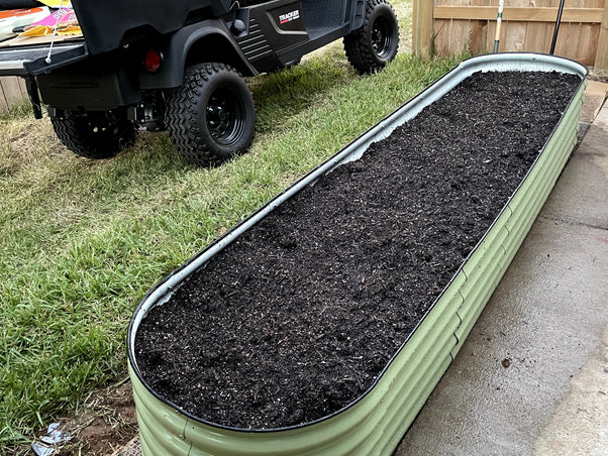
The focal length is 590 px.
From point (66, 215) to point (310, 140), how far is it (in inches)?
58.9

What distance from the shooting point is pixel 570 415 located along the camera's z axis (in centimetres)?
176

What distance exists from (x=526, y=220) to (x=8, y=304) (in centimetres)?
212

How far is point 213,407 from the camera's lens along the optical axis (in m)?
1.53

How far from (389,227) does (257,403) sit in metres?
1.04

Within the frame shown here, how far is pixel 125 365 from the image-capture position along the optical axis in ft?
6.86

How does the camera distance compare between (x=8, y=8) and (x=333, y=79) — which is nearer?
(x=8, y=8)

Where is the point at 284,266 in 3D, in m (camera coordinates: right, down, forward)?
(-0.07, 0.14, 2.13)

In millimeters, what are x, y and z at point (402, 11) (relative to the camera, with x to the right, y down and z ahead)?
(1170, -2572, 6924)

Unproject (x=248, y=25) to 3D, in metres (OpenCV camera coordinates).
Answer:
(-0.35, -1.28, 3.72)

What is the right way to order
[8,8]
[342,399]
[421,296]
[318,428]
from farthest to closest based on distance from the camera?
[8,8] > [421,296] > [342,399] > [318,428]

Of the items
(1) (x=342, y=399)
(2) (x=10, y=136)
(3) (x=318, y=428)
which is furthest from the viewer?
(2) (x=10, y=136)

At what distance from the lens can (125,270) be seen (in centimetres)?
255

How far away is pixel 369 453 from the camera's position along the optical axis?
55.0 inches

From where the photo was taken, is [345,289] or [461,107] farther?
[461,107]

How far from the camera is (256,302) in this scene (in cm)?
196

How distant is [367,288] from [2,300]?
1523mm

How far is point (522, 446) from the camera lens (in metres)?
1.67

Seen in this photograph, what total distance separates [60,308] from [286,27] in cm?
254

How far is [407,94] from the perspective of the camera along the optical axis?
4350 mm

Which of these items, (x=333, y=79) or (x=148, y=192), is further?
(x=333, y=79)

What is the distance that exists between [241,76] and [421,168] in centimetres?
158

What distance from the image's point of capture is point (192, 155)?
347cm
